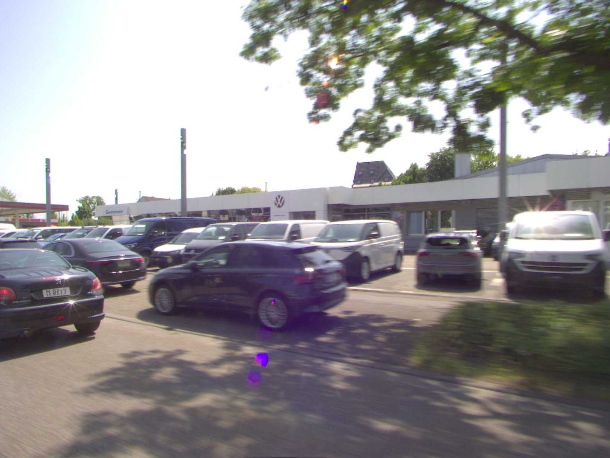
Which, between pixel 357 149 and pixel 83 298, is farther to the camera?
pixel 357 149

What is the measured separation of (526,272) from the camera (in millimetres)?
8655

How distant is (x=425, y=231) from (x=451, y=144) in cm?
1862

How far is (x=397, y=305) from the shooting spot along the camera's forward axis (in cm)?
812

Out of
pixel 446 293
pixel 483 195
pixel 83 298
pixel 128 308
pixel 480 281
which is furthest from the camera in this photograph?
pixel 483 195

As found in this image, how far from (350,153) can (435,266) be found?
3885mm

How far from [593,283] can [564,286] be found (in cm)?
53

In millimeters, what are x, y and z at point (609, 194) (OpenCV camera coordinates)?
(12728, -1389, 16396)

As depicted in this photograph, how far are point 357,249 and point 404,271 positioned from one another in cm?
395

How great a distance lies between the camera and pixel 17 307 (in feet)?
14.2

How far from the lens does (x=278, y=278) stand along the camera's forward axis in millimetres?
6090

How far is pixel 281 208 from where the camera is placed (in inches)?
1070

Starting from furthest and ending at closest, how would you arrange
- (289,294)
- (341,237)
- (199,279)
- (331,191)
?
(331,191)
(341,237)
(199,279)
(289,294)

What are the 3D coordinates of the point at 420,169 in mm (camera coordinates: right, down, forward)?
(20274, -10113, 67517)

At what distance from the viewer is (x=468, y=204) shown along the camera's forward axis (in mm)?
24163

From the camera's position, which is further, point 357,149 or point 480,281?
point 480,281

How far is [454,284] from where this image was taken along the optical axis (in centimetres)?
1115

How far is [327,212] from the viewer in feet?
85.0

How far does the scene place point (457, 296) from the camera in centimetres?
931

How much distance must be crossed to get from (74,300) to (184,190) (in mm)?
17767

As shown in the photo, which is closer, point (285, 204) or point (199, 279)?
point (199, 279)

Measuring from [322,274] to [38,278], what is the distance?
13.2ft

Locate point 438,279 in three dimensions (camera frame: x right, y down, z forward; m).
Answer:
(3.72, 1.36, 10.64)
